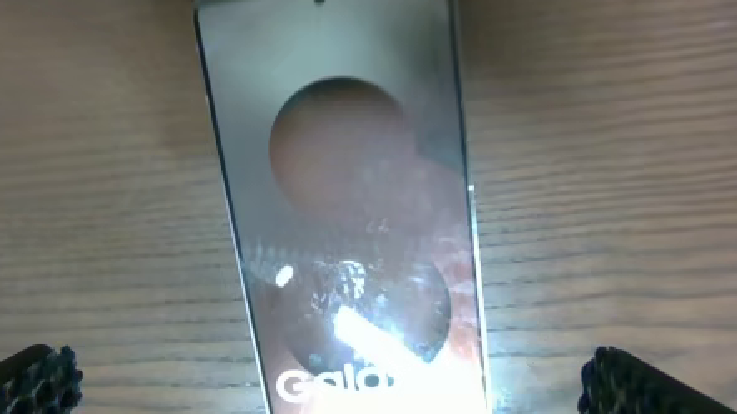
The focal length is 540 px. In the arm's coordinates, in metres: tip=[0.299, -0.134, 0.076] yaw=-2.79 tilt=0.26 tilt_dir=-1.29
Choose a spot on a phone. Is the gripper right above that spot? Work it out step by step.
Phone: at (341, 205)
Where the gripper would land: (321, 254)
Error right in the picture ≈ 0.006 m
Error up in the picture ≈ 0.016 m
Picture right, in the arm's axes = (cos(yaw), sin(yaw)) = (cos(-2.79), sin(-2.79)) = (-0.939, -0.344)
Picture up, in the arm's axes = (-sin(yaw), cos(yaw)) = (0.344, -0.939)
Move = error right × picture right + error up × picture up = 0.006 × (-0.939, -0.344) + 0.016 × (0.344, -0.939) = (0.000, -0.017) m
Goal = tip + move = (0.299, -0.134) + (0.000, -0.017) = (0.299, -0.151) m
Distance to move = √(0.000² + (-0.017)²) = 0.017 m
Lined up (within 0.02 m)? 0.017 < 0.02, so yes
